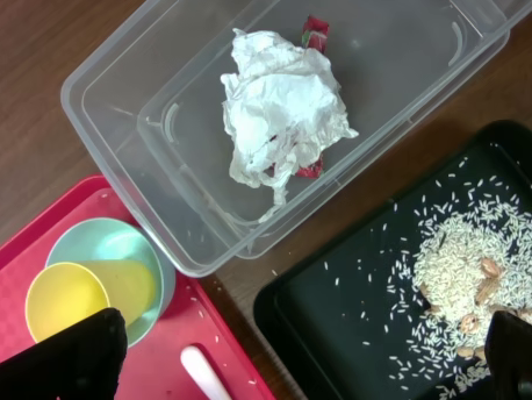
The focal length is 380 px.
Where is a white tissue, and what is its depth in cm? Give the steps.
Position in the image: (284, 105)
Endpoints: (228, 133), (336, 92)
Span in the image = sqrt((336 - 228)^2 + (133 - 92)^2) = 116 px
True span ≈ 9.9 cm
Depth = focal length * true span / span in the image = 380 * 9.9 / 116 = 32.4 cm
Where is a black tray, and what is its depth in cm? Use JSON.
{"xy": [313, 326], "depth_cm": 35.0}
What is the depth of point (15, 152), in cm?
40.7
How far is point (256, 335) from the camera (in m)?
0.358
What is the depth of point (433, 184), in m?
0.337
